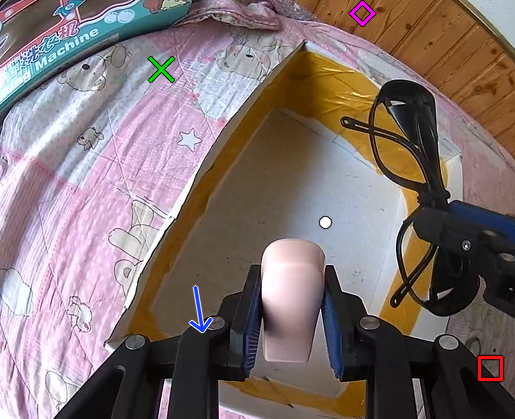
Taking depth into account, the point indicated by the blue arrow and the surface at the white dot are 9.6 inches apart.
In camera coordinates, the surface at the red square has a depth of 10.9 inches.
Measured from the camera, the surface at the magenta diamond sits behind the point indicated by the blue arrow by 11.7 inches.
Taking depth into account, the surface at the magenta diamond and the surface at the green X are 15.0 inches apart.
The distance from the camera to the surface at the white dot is 11.8 inches.
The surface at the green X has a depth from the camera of 12.5 inches.
